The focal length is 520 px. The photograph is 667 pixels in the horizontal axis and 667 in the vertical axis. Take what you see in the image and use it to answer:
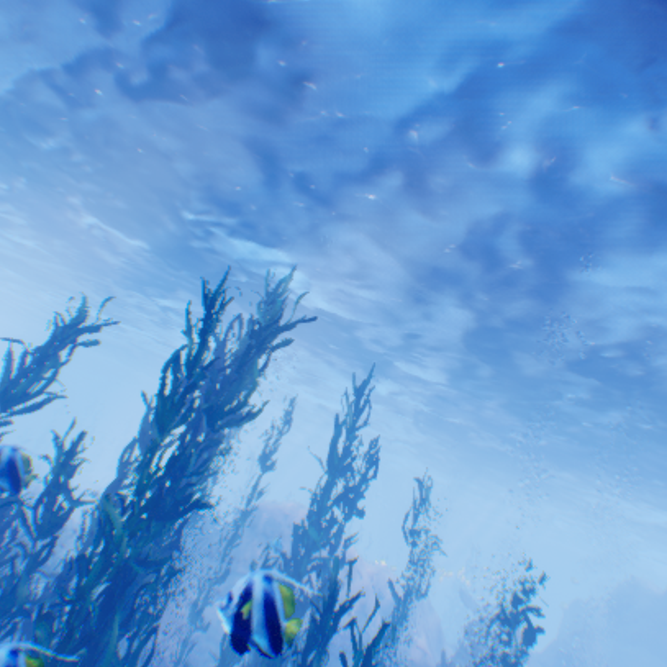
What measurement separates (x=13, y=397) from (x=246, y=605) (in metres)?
6.36

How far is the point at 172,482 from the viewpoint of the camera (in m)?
7.41

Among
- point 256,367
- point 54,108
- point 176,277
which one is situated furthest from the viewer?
point 176,277

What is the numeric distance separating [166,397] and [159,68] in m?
7.89

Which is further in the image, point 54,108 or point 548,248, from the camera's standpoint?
point 54,108

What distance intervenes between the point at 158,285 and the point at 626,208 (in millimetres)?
22333

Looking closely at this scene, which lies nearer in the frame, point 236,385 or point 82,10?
point 236,385

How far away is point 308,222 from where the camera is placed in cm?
1490

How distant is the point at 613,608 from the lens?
31177 mm

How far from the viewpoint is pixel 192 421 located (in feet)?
25.5

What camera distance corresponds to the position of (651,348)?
1403 centimetres

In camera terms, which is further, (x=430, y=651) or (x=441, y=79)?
(x=430, y=651)

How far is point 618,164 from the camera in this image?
8.72m

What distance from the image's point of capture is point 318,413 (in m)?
44.9

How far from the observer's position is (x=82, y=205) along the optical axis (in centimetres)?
2042

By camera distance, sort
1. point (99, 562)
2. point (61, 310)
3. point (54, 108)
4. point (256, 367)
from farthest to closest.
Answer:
point (61, 310)
point (54, 108)
point (256, 367)
point (99, 562)

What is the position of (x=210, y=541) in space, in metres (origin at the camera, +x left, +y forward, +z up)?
(5.19, 23.39, -8.89)

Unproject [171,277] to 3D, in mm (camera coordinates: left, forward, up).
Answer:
(7362, 24707, 2625)

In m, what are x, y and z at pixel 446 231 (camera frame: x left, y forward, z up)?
(-2.82, 12.68, 2.53)

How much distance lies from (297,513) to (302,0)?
2070cm

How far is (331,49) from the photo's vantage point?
895cm

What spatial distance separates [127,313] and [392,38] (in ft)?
102

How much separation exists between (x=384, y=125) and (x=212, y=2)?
3.65 m
